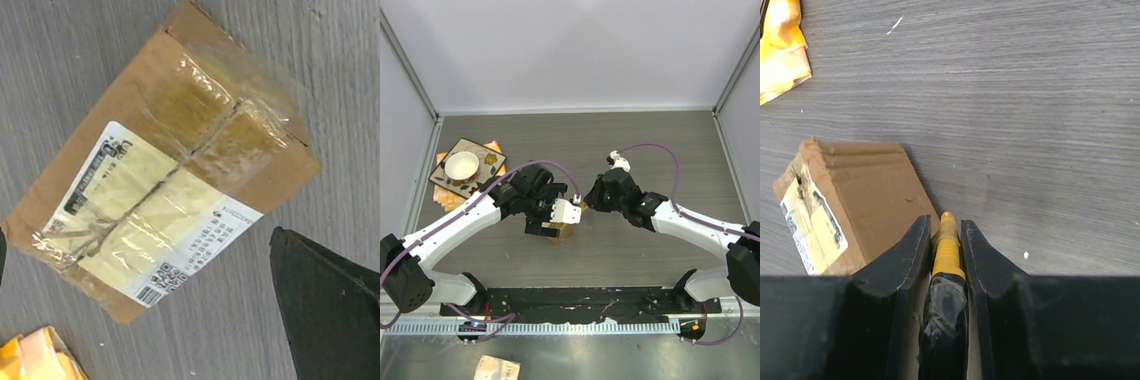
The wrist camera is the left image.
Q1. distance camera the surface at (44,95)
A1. About 11.1 in.

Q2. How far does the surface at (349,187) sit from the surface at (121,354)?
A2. Approximately 8.3 in.

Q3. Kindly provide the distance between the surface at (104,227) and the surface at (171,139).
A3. roughly 2.0 in

